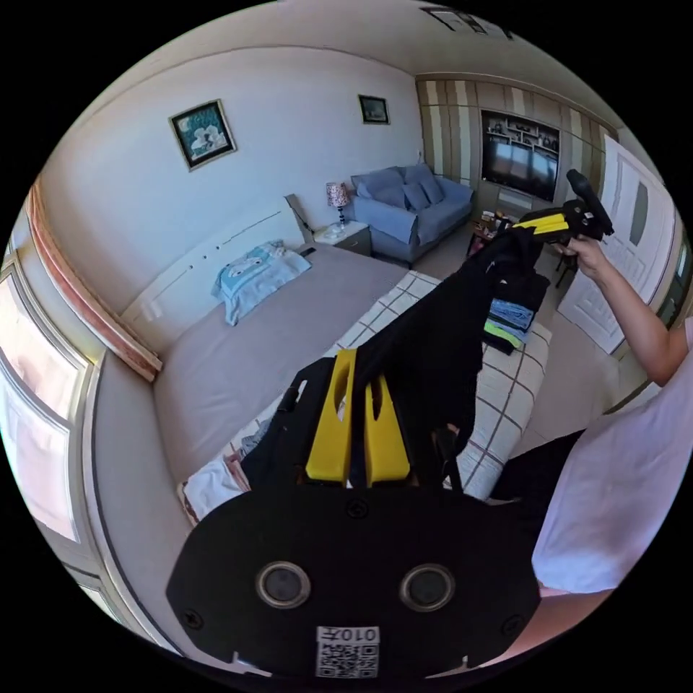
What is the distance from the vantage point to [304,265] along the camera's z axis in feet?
4.92

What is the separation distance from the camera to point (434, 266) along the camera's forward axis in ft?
6.25

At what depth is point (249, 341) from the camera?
115.5cm

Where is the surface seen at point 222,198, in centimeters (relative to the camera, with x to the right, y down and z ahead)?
(-103.1, -126.1, 116.1)

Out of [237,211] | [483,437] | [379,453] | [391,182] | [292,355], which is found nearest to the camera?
[379,453]

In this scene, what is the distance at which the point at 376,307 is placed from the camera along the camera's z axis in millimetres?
1083

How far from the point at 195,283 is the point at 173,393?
0.93 meters

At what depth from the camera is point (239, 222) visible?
1371mm

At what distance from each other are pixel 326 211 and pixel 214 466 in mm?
2361

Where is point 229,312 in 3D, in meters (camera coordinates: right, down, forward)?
(-0.884, -0.304, 1.336)

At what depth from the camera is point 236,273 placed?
139.0cm

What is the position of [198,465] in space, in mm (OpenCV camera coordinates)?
(-756, 570, 753)

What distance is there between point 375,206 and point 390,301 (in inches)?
51.22

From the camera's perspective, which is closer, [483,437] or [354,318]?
[483,437]

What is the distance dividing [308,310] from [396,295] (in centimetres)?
52.9

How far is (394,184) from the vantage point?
1.91 meters

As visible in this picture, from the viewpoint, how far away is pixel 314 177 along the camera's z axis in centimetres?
154.2

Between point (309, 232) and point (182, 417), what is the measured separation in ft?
6.32

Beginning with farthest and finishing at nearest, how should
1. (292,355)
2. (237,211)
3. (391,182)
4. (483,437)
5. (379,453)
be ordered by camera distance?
(391,182), (237,211), (292,355), (483,437), (379,453)

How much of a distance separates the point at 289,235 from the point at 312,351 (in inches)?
54.23

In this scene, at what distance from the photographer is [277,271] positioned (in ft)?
4.71

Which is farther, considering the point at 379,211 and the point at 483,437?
the point at 379,211

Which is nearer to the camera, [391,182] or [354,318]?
[354,318]
